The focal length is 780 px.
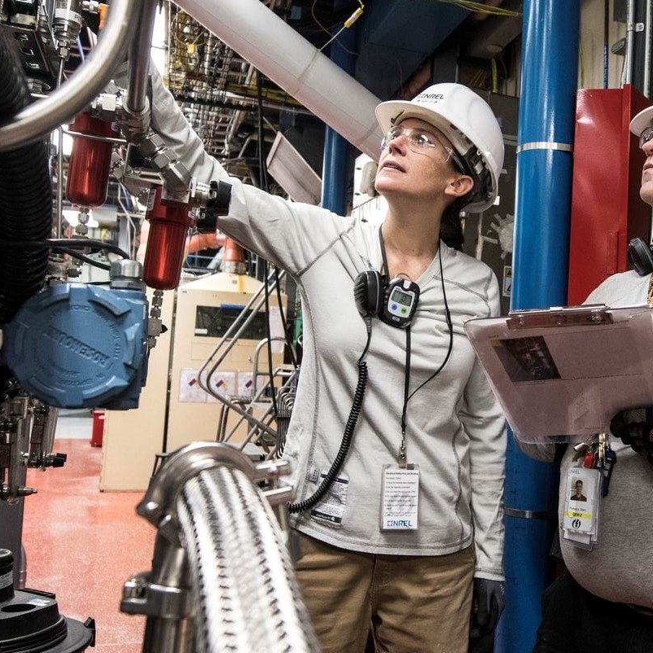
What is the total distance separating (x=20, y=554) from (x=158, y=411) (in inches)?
155

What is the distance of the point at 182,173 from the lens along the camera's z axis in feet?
4.11

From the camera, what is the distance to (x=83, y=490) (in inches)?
246

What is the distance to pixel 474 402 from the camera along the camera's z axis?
5.58 feet

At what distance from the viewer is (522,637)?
1.79 meters

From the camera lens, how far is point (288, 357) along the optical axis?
466 centimetres

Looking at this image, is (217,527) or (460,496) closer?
(217,527)

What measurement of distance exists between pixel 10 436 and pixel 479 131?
113 centimetres

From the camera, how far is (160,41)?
4172mm

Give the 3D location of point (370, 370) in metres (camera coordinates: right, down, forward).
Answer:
(0.09, 0.09, 1.59)

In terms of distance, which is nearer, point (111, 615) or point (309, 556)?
point (309, 556)

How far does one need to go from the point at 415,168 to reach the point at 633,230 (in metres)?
0.61

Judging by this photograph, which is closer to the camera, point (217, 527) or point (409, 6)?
point (217, 527)

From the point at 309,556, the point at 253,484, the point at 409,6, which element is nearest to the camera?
the point at 253,484

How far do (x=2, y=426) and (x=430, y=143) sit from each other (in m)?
1.02

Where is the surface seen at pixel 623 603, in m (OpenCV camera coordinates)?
(0.48, 0.45, 1.27)

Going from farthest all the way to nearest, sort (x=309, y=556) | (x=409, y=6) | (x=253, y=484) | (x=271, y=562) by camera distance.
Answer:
1. (x=409, y=6)
2. (x=309, y=556)
3. (x=253, y=484)
4. (x=271, y=562)

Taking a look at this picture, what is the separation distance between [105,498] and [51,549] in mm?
1570

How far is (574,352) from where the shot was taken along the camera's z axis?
1130 mm

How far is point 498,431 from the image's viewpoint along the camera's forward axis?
1.70 metres

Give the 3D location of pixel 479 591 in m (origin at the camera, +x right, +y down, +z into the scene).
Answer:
(0.32, 0.55, 1.66)

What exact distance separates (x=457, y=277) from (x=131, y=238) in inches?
225

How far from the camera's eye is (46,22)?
1.04m
